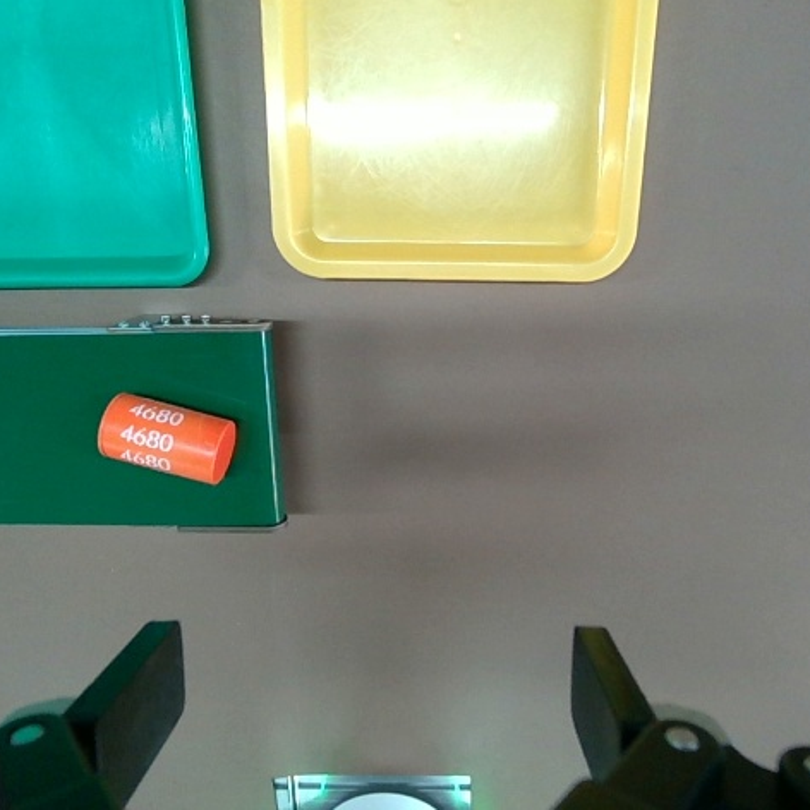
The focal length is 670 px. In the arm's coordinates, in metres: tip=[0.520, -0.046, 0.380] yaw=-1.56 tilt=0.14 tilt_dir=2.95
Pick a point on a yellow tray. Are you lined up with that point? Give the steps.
Yellow tray: pixel (455, 127)
Where the gripper would land: (423, 353)
Gap right in the picture: about 0.025 m
Gap up in the picture: about 0.169 m
Picture right, in the arm's axes = (cos(yaw), sin(yaw)) = (cos(-1.56), sin(-1.56)) = (0.011, -1.000)
Picture up, in the arm's axes = (-sin(yaw), cos(yaw)) = (1.000, 0.011)
Move = gap right * picture right + gap up * picture up = 0.025 * (0.011, -1.000) + 0.169 * (1.000, 0.011) = (0.169, -0.023) m
New position = tip + move = (0.520, -0.046) + (0.169, -0.023) = (0.689, -0.069) m
Length of the move = sqrt(0.169^2 + (-0.023)^2) = 0.171 m
Lined up (within 0.02 m)? 0.171 >= 0.02, so no
